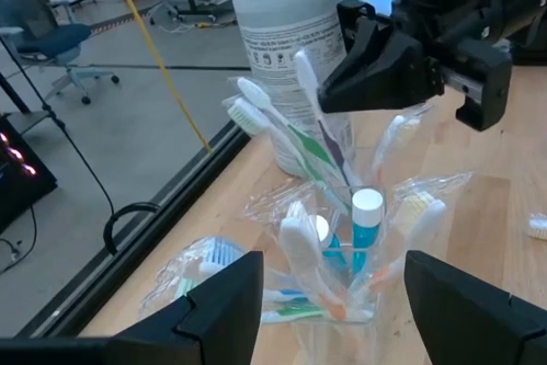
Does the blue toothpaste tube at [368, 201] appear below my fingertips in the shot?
no
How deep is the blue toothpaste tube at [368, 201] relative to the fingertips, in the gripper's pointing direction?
6 inches
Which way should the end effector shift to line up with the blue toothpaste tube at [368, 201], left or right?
right
